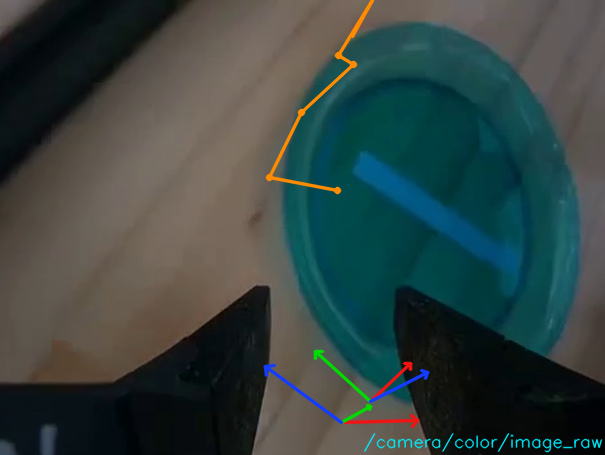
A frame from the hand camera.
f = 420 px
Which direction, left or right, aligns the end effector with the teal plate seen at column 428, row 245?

right

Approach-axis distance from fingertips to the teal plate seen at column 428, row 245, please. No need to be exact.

approx. 7cm

